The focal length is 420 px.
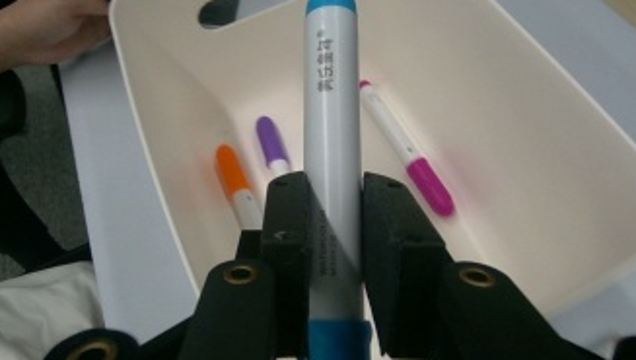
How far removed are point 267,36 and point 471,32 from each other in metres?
0.154

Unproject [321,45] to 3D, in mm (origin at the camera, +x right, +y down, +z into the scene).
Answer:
(1, -34, 108)

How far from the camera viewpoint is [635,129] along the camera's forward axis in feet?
1.136

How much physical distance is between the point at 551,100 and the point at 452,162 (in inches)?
4.56

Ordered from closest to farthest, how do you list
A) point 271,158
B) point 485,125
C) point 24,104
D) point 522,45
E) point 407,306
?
point 407,306 < point 522,45 < point 485,125 < point 271,158 < point 24,104

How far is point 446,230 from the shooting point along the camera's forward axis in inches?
12.14

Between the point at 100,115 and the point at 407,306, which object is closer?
the point at 407,306

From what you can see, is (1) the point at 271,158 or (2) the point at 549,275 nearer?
(2) the point at 549,275

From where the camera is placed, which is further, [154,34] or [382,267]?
[154,34]

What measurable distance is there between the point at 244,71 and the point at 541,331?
0.320 m

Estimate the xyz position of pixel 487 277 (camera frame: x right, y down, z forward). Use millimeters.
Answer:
(26, 15, 67)

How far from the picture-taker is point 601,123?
0.600ft

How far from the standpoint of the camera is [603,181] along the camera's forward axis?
0.626 ft

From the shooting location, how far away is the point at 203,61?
317 millimetres

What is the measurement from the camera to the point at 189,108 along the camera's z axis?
0.318 m

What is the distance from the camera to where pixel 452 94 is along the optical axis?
11.37 inches

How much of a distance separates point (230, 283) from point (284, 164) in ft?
0.889

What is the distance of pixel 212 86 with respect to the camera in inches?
13.47

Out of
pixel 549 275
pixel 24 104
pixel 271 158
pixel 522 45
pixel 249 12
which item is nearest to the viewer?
pixel 522 45

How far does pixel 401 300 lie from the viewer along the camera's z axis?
0.072 m

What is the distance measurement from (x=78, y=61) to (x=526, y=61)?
408 millimetres

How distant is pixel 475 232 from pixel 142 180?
26.5 cm

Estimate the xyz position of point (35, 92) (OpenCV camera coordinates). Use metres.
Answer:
(-0.918, -0.285, 1.309)
